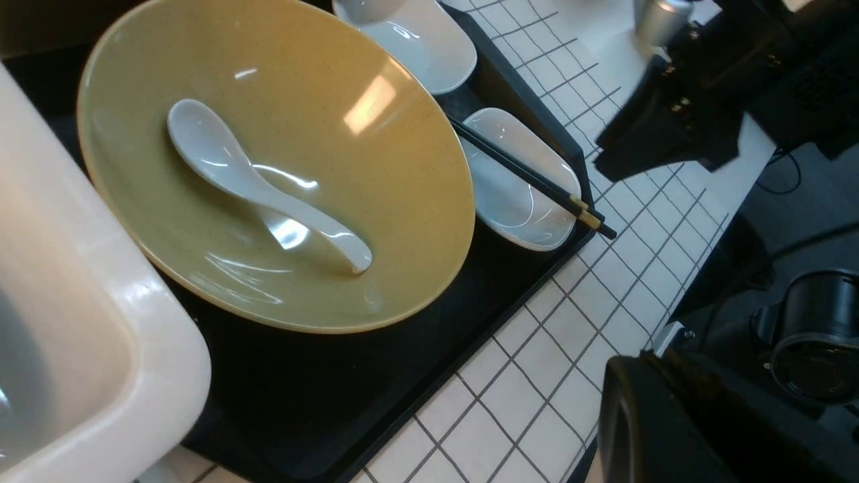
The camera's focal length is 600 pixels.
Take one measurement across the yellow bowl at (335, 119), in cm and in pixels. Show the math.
Real span ≈ 21.6 cm
Edges: (93, 52), (457, 270)
Span in the image = √((457 - 93)² + (270 - 52)²) = 424 px
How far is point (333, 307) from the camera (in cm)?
33.3
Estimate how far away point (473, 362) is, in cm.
44.0
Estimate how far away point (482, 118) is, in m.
0.548
